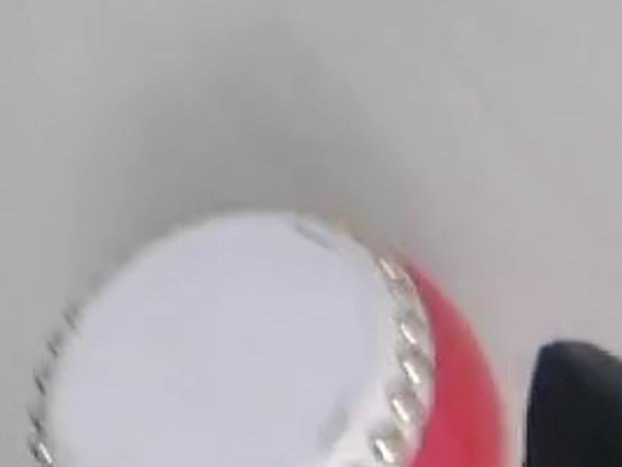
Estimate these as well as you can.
- Say the depth of the red drum @ (249, 421). In mm, please. Tell me briefly.
- About 315 millimeters.
- The spot at (579, 328) and the spot at (275, 152): how much farther off is the second one? In mm, please. Tell me briefly.
- Just about 99 millimeters.
- Tell me if the spot at (258, 335) is beyond 500 millimeters from the camera.
- Nope.
- How far back from the lens is the spot at (87, 312)? In mm, please. Tell me briefly.
- Around 359 millimeters.
- Which of the spot at (472, 370) and the spot at (467, 33) is the camera farther from? Answer in a sentence.
- My answer is the spot at (467, 33).
- Camera-to-spot at (437, 433) range? In mm, please. Answer in a sentence.
- Its depth is about 320 millimeters.
